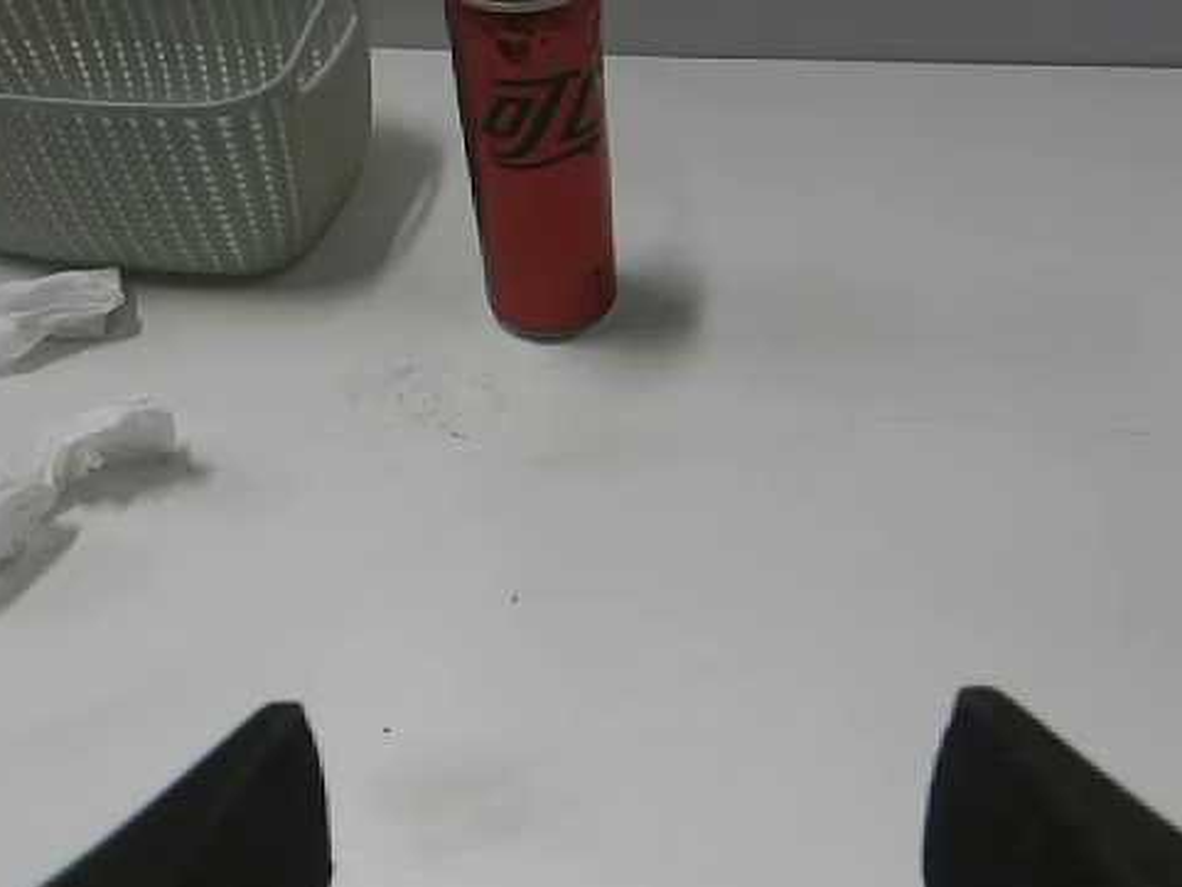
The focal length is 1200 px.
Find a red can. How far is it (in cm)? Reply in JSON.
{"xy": [529, 160], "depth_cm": 46.3}
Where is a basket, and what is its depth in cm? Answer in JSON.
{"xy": [124, 136], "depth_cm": 48.0}
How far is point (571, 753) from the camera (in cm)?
38.8
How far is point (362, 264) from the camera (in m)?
0.566
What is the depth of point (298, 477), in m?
0.475
